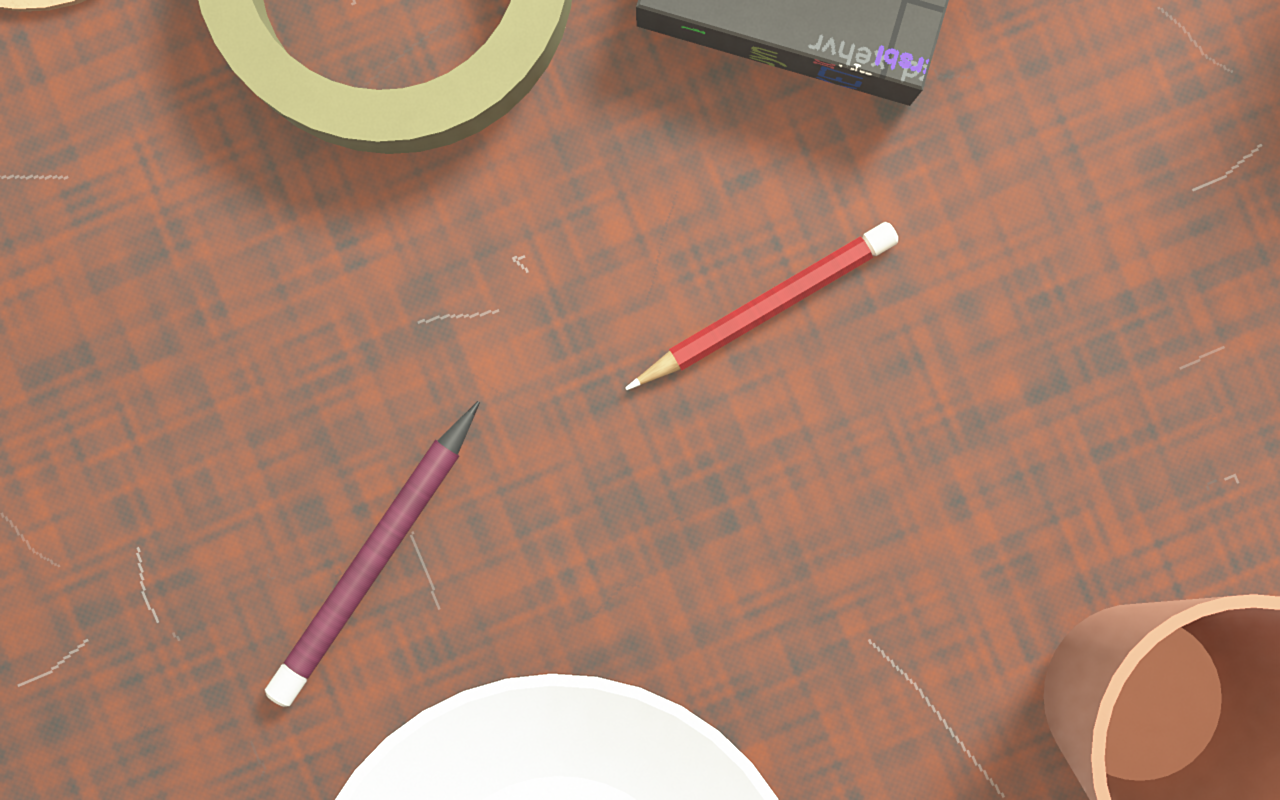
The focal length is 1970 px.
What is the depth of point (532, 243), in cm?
56.2
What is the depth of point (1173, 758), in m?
0.555
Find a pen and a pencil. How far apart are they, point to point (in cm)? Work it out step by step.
Pen: at (369, 562), depth ~ 55.2 cm
Pencil: at (771, 303), depth ~ 55.5 cm
Gap in the image plane ~ 13.5 cm
Depth gap = 55.5 - 55.2 = 0.3 cm
Straight-line distance = sqrt(gap in the image plane**2 + depth gap**2) = sqrt(13.5**2 + 0.3**2) = 13.5 cm
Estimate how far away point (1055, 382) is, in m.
0.561
